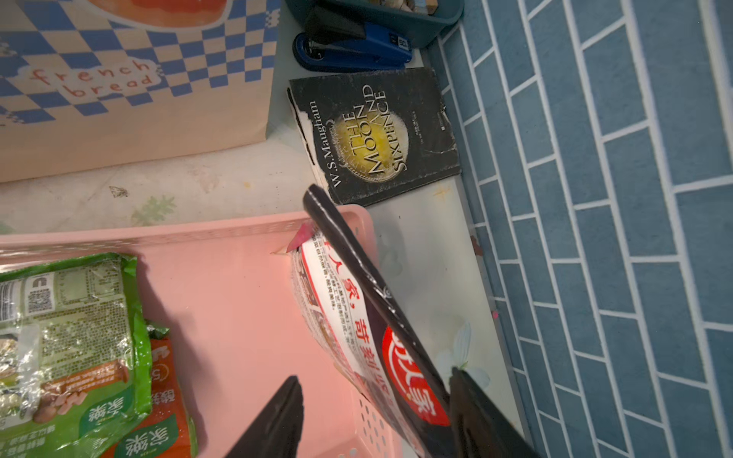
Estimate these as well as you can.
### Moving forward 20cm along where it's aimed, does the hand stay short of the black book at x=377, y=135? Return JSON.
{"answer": true}

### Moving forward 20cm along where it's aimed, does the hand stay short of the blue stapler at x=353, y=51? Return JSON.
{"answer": true}

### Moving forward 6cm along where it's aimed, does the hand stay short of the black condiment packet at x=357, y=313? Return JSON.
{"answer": false}

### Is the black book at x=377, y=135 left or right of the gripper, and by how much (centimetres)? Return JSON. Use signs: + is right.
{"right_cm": 0.7}

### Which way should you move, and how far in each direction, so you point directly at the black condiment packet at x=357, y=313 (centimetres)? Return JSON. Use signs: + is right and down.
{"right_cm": -0.6, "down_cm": -0.8}

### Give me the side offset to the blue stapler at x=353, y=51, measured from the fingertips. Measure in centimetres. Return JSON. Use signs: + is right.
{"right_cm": -2.3}

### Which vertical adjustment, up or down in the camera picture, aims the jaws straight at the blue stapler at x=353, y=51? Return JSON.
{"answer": "up"}

